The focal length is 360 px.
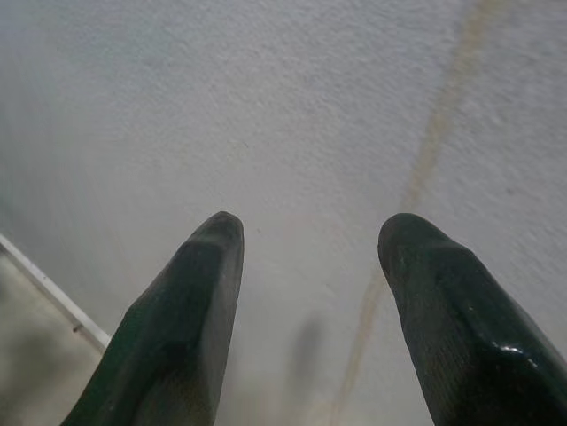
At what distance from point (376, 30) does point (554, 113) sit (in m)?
0.05

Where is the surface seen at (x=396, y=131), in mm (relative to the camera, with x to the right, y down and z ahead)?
(38, -26, 121)

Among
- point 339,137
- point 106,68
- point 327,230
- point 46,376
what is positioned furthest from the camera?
point 46,376

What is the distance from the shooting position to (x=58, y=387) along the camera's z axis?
0.79 m

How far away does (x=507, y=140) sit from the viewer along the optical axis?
0.336 feet

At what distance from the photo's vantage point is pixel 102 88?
0.677ft

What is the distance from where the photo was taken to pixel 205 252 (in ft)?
0.24

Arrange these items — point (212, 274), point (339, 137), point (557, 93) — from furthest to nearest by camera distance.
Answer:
1. point (339, 137)
2. point (557, 93)
3. point (212, 274)

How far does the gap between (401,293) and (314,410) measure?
20.7cm

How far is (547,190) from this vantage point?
0.10 metres

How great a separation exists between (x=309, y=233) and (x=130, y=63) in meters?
0.13

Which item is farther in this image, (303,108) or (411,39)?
(303,108)

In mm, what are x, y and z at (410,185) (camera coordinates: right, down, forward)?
(45, -8, 126)

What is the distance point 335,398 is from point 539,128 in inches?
7.78

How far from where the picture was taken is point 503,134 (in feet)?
0.34

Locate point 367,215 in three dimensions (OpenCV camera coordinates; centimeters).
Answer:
(3.4, 0.3, 14.6)

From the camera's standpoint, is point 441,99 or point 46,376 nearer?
point 441,99

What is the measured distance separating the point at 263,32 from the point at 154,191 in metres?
0.14

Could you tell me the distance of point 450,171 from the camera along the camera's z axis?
0.378 feet

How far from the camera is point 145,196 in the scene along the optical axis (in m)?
0.24

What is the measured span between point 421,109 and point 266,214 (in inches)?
3.68

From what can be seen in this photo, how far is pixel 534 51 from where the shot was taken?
3.53 inches

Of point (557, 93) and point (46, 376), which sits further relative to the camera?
point (46, 376)
